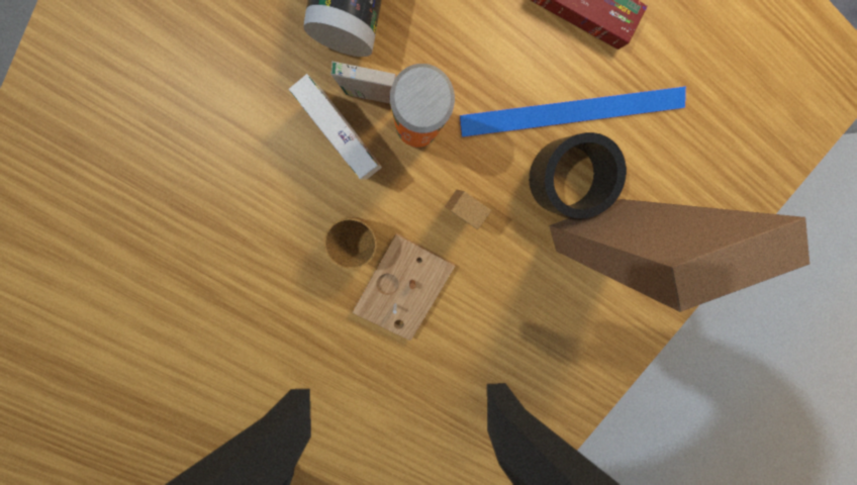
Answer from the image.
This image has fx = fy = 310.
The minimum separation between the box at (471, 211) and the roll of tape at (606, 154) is 7 cm.
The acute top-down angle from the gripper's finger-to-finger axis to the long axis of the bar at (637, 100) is 7°.
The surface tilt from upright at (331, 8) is 87°.
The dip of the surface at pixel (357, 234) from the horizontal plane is 0°.
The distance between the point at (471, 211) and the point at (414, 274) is 12 cm.
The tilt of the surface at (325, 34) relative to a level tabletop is 90°.
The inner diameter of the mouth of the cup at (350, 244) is 5 cm.
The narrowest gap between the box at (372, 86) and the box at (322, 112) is 2 cm.
